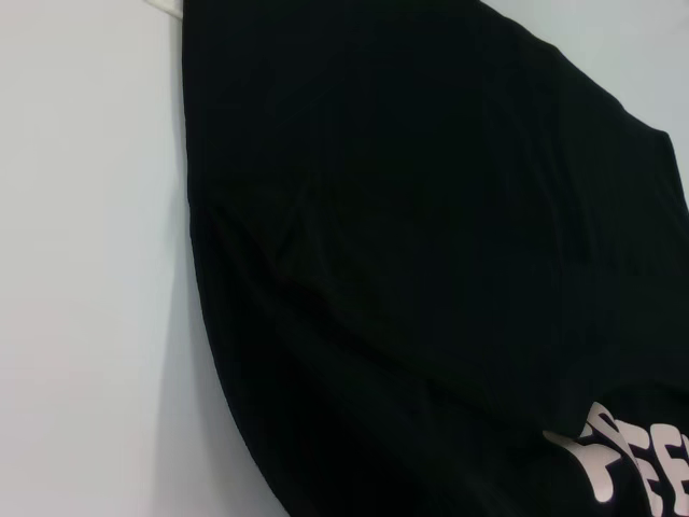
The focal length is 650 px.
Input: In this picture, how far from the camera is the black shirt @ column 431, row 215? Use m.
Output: 0.349 meters
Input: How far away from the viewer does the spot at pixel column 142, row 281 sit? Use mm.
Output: 226 millimeters
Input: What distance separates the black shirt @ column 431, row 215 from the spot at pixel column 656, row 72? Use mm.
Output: 541 millimeters
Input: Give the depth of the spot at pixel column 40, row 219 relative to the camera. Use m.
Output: 0.213 meters
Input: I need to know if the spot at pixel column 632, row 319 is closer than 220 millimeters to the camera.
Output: no
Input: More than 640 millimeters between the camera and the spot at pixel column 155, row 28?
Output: no
